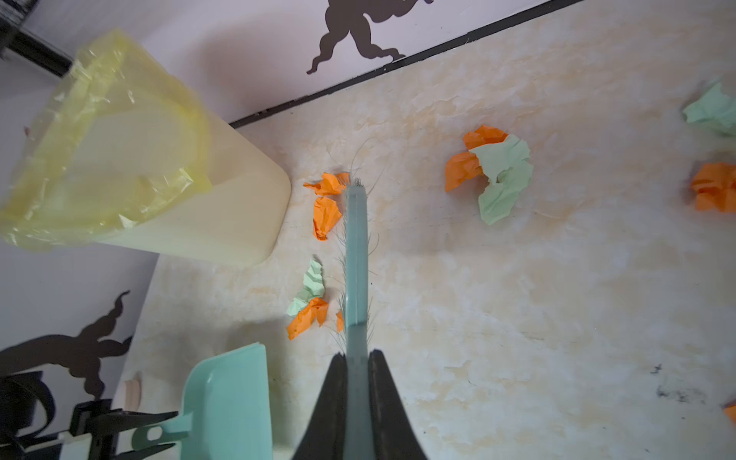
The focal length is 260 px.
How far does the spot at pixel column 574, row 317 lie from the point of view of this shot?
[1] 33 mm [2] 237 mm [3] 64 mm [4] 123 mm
2
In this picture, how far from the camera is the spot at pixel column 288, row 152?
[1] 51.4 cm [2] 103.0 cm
1
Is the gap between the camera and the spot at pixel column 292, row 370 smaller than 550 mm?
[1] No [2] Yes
2
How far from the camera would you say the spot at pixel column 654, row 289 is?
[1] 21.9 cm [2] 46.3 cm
1
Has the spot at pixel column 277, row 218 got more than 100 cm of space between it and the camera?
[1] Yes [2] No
2
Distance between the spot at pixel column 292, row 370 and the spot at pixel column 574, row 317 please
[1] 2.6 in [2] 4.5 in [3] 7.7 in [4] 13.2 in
4
